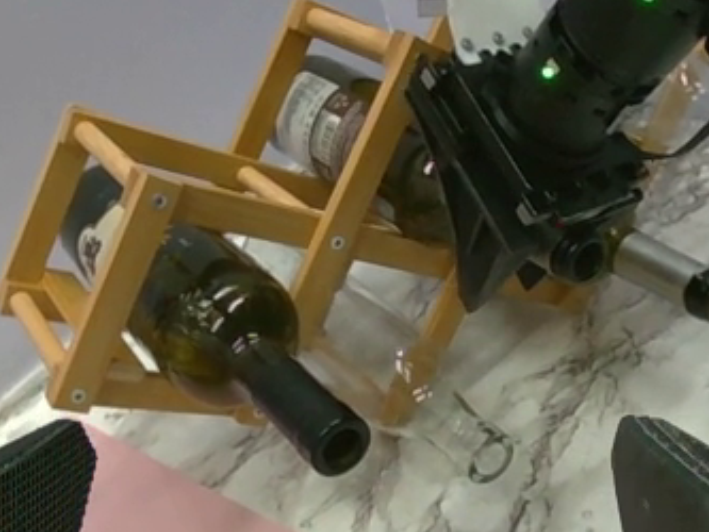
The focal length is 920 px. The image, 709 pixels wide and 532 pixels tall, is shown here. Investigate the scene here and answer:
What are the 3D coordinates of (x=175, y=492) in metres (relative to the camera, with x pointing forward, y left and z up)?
(0.594, 0.115, -0.147)

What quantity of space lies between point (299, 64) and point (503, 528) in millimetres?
306

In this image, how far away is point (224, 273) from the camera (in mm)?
460

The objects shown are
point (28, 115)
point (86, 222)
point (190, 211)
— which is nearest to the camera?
point (190, 211)

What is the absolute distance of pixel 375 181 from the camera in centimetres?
49.3

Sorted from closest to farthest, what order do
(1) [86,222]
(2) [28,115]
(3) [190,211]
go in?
(3) [190,211]
(1) [86,222]
(2) [28,115]

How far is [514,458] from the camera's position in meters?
0.54

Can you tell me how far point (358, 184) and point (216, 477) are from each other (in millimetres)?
230

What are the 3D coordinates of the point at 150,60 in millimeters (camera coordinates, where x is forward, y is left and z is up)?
(781, 168, 169)

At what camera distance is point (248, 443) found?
2.016 feet

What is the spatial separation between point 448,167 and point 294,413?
5.65 inches

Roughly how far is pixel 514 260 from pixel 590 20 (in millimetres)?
120

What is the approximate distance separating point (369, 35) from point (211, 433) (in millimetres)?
289

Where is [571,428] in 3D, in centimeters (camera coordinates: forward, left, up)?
(55.0, -13.2, -9.9)

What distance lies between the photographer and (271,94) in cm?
58.4

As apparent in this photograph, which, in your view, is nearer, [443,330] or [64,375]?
[64,375]

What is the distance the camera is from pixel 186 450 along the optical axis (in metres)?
0.62

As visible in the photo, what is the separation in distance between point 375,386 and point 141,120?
0.36 m

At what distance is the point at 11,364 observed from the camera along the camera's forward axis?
0.75 metres

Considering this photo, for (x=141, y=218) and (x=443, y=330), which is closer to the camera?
(x=141, y=218)

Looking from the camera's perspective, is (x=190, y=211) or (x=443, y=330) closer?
(x=190, y=211)

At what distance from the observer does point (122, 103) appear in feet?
2.53

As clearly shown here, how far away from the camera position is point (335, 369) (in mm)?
545
